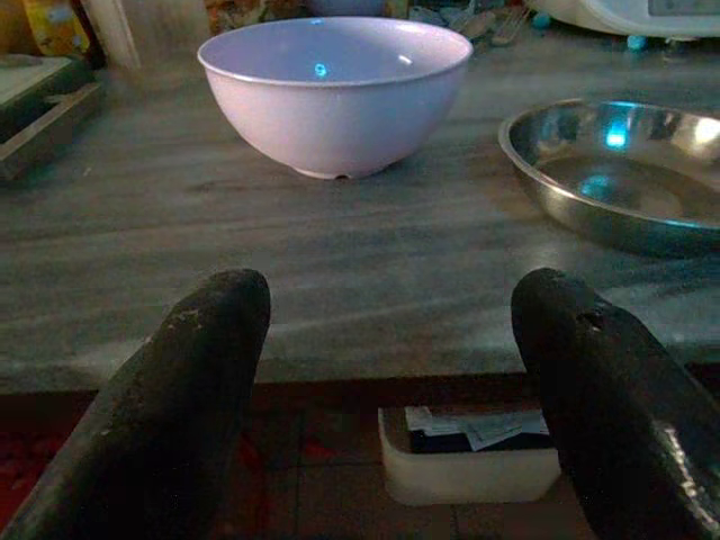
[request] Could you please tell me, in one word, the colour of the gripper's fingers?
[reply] Black
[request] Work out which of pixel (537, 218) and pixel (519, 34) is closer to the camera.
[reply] pixel (537, 218)
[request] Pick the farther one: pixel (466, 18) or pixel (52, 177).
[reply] pixel (466, 18)
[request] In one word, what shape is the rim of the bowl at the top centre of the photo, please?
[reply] Round
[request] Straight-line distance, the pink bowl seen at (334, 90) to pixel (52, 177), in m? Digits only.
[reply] 0.173
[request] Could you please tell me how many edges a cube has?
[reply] Twelve edges
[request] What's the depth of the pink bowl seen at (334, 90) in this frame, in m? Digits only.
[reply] 0.203
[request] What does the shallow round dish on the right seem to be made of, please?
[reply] It seems to be made of shiny metal, perhaps stainless steel.
